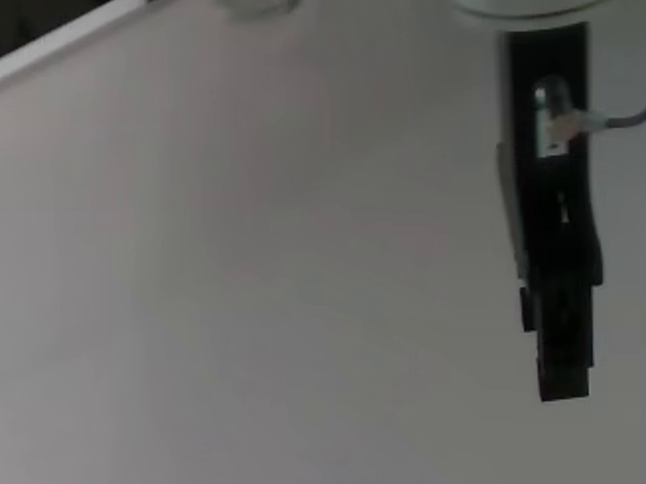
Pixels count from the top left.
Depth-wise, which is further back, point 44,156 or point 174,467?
point 44,156
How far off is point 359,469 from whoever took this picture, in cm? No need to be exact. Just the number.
52
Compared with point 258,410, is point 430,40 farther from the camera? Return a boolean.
true
